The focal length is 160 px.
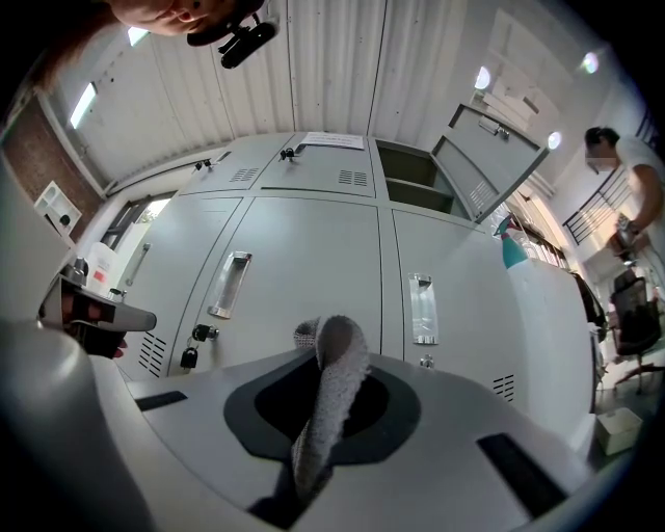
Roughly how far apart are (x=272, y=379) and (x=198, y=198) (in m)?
0.46

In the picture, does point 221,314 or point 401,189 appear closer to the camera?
point 221,314

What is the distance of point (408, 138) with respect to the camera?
3.828 feet

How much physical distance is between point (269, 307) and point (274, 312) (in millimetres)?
10

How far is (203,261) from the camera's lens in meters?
0.23

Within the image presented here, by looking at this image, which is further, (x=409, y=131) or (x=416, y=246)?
(x=409, y=131)

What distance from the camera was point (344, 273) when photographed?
8.79 inches

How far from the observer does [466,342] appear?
0.576ft

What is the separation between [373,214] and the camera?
0.932 feet

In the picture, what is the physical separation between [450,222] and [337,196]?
0.26 meters

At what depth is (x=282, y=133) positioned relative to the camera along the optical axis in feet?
1.69

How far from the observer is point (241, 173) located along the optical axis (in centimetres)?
35.8

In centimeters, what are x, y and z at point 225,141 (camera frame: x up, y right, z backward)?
(136.6, -111.8, -120.9)

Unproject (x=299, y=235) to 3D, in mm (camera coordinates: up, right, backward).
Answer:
(57, -51, -254)

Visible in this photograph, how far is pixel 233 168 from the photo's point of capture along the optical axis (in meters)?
0.37

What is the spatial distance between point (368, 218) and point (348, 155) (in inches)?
11.05

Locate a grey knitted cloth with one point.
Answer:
[335,375]

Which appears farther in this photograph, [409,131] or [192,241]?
[409,131]
